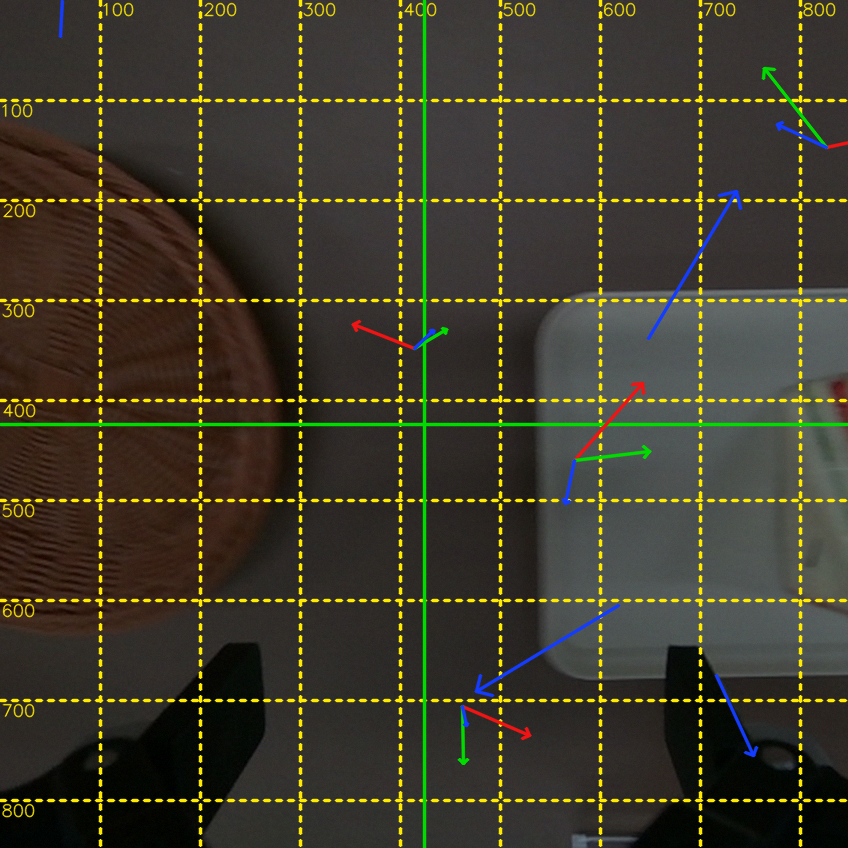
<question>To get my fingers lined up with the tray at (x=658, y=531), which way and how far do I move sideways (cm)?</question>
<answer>right 10.4 cm</answer>
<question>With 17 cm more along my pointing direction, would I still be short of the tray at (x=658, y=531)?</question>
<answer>yes</answer>
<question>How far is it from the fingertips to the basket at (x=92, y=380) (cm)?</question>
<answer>35.7 cm</answer>
